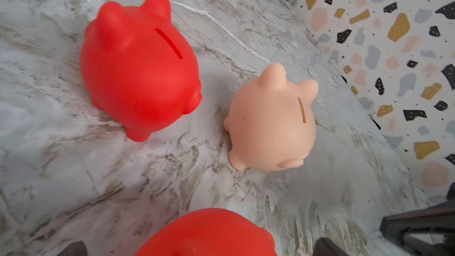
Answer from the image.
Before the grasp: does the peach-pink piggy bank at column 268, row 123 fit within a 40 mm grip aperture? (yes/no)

No.

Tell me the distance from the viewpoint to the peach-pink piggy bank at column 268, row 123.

Somewhere near 25.5 cm.

